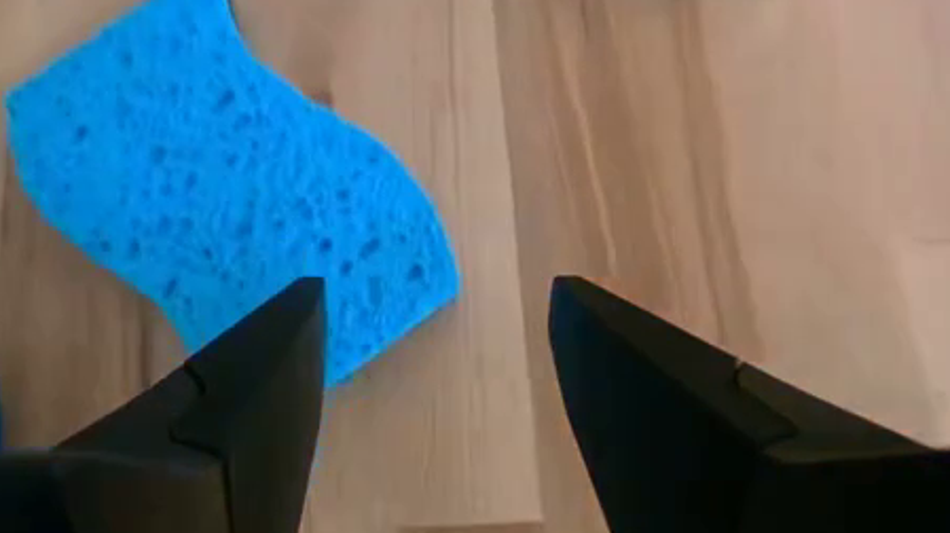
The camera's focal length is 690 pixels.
Prompt: How far must I push the gripper forward so the fingertips line up with the wavy blue sponge, in cm?
Response: about 5.4 centimetres

Prompt: gripper has to go right for the wavy blue sponge? (Y/N)
Response: N

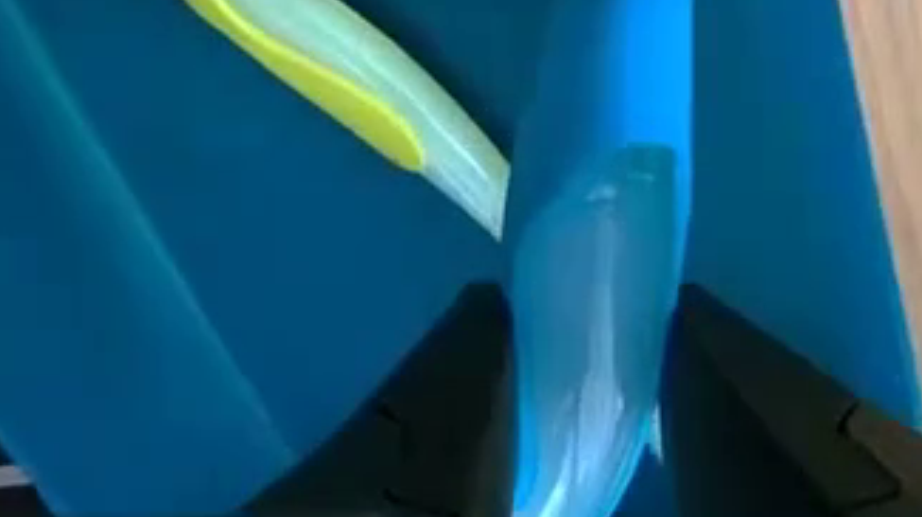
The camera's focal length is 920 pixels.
Prompt: How far must I push the gripper forward so the fingertips line up with the yellow-green brush at column 279, row 7, in cm?
Response: about 9.3 centimetres

Prompt: gripper has to go right for the yellow-green brush at column 279, row 7? (Y/N)
Response: N

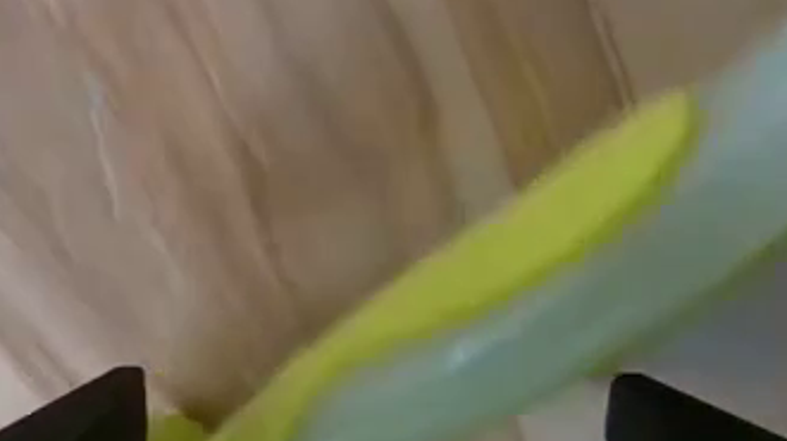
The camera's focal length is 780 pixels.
Prompt: gripper has to go right for the handle at column 556, row 272? (Y/N)
Response: Y

